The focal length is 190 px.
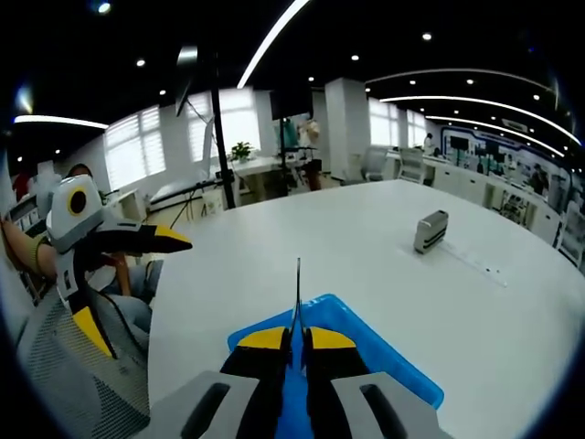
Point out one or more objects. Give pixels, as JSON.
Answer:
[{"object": "windows", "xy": [241, 121]}]

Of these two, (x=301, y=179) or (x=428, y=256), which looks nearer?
(x=428, y=256)

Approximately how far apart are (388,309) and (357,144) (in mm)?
3812

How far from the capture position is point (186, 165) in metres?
3.34

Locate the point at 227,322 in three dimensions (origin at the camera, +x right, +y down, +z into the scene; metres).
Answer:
(-0.092, 0.120, 0.232)

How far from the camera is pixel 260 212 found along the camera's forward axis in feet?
1.99

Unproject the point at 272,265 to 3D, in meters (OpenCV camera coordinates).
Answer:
(-0.039, 0.058, 0.346)

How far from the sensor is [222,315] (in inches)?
9.53

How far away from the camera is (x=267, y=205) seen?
2.190ft

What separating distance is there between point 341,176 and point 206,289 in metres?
3.83

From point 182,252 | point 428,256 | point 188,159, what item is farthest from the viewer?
point 188,159

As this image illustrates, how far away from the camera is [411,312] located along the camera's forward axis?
0.21 meters

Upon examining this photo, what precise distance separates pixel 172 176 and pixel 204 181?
11.782 feet

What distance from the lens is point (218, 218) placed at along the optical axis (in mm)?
596

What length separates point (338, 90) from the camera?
2.88m

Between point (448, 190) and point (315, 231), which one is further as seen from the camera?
point (448, 190)

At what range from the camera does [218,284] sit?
0.995 ft

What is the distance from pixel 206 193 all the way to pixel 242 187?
280.3 cm
